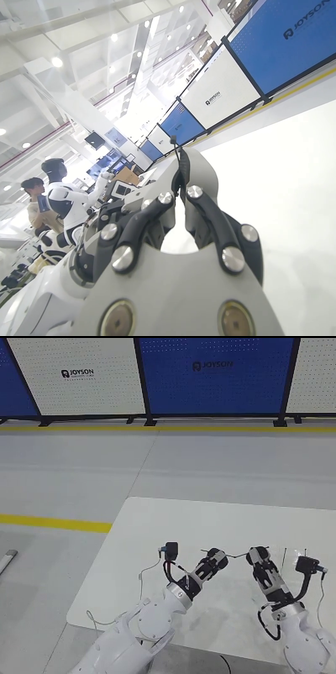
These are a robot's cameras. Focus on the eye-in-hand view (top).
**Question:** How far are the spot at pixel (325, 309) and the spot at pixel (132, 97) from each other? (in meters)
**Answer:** 7.209 meters

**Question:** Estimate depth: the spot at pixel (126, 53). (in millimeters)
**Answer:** 4965 millimeters

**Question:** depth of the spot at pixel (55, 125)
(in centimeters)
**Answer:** 543.3 centimeters

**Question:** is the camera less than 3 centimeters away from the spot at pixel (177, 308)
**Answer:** nope

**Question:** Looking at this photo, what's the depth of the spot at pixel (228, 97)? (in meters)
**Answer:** 2.277 meters

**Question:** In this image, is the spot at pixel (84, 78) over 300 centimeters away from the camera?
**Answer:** yep

